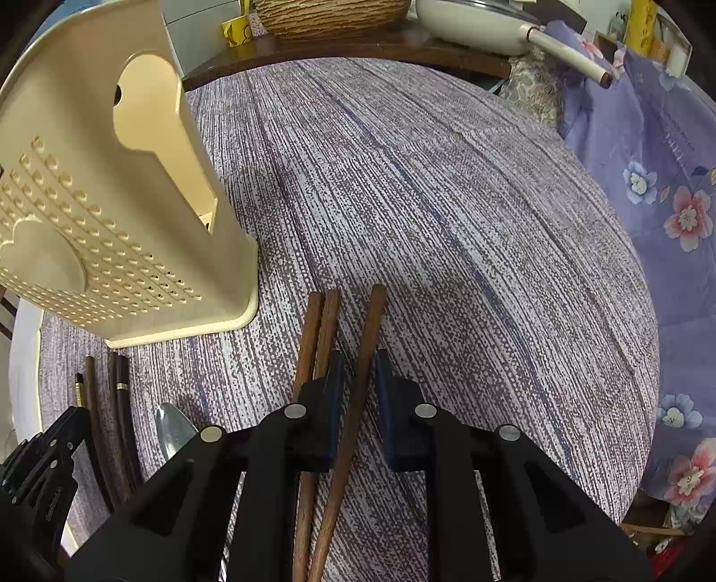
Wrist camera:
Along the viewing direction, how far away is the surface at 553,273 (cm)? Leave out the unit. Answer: 14.6
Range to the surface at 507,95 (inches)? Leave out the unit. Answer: 16.4
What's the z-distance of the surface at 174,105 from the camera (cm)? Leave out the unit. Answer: 7.0
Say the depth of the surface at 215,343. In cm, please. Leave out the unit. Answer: 13.7
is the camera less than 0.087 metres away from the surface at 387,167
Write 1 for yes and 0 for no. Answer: 0
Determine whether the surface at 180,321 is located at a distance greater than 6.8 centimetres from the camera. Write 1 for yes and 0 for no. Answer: 1
